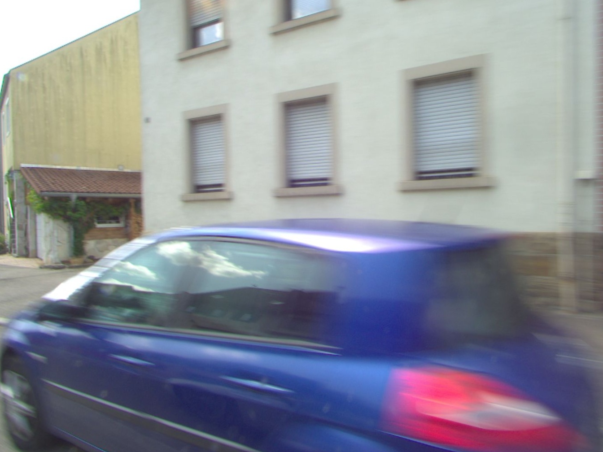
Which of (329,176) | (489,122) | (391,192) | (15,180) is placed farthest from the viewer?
(15,180)

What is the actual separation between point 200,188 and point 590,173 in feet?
24.0

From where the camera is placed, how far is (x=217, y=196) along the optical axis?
911cm

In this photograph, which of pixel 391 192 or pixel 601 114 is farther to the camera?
pixel 391 192

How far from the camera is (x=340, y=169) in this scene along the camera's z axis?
7.57 metres

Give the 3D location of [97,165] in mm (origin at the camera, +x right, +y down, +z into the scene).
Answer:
(-8601, -2482, 19252)

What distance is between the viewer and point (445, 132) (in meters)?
6.70

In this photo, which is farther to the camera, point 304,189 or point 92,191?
point 92,191

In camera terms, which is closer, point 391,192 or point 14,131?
point 391,192

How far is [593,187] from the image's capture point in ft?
18.0

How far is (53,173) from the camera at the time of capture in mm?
16543

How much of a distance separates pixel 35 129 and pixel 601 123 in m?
19.1

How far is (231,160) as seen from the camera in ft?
29.4

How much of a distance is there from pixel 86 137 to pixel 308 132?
1431 centimetres

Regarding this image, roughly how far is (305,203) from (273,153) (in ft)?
3.89

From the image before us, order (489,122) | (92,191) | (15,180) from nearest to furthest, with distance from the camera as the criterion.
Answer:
(489,122)
(92,191)
(15,180)

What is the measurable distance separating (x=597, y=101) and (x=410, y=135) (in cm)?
253

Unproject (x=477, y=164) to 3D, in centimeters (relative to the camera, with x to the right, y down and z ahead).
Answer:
(264, -88, 642)

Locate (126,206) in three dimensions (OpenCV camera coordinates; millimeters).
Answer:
(-5782, -623, 15025)

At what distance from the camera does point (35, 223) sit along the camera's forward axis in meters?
17.4

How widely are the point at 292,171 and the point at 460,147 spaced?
3.13 m

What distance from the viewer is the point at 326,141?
7.89 m

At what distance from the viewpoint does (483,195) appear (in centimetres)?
627
